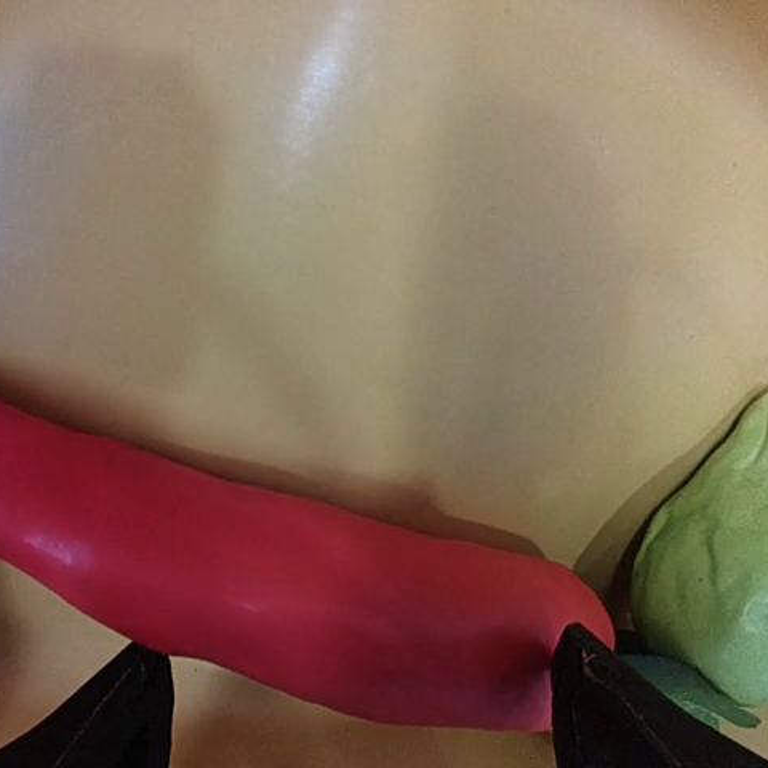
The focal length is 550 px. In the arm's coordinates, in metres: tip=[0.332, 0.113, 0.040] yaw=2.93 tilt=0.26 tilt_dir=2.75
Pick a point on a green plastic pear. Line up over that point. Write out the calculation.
Green plastic pear: pixel (743, 567)
Where the gripper would land: (359, 659)
Offset right in the image ≈ 0.095 m
Offset up in the image ≈ -0.003 m
Image right, in the arm's axes = (cos(yaw), sin(yaw)) = (cos(2.93), sin(2.93)) = (-0.978, 0.210)
Image up, in the arm's axes = (-sin(yaw), cos(yaw)) = (-0.210, -0.978)
Move = offset right × image right + offset up × image up = 0.095 × (-0.978, 0.210) + (-0.003) × (-0.210, -0.978) = (-0.092, 0.023) m
Goal = tip + move = (0.332, 0.113) + (-0.092, 0.023) = (0.240, 0.136) m
Length of the move = √((-0.092)² + 0.023²) = 0.095 m
Already lined up (within 0.02 m)? 0.095 ≥ 0.02, so no
